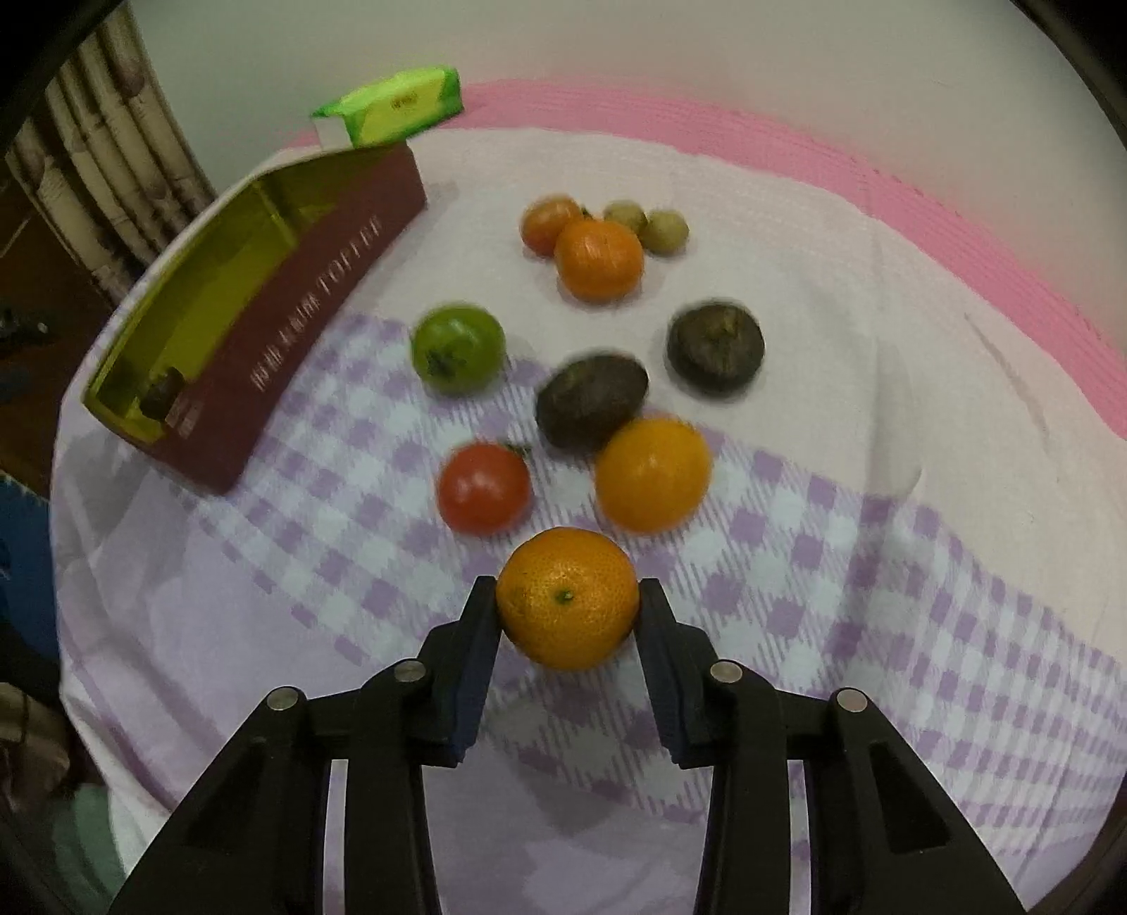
camera depth of the smaller red tomato seen at x=483, y=487: 135 mm
grip width for the smaller red tomato seen at x=483, y=487: 31 mm
the green tomato seen at x=459, y=341 z-depth: 152 mm
